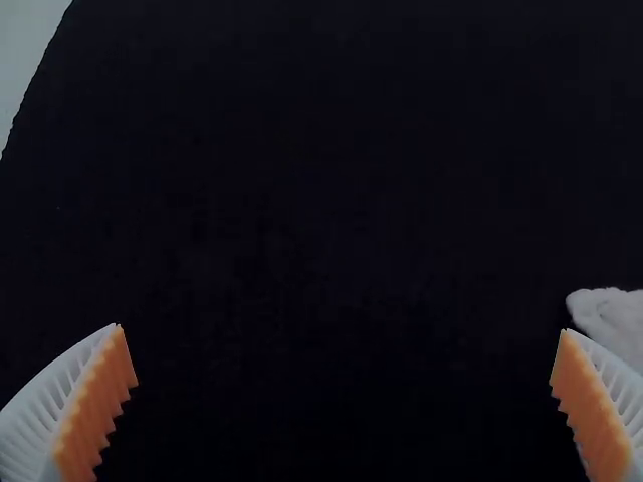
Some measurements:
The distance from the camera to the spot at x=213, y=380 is 20 centimeters.
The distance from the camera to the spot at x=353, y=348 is 21 centimeters.
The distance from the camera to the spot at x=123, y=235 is 23 centimeters.
